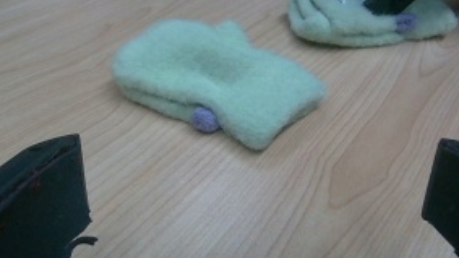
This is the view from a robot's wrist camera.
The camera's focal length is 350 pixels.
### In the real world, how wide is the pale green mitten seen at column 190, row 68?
0.108m

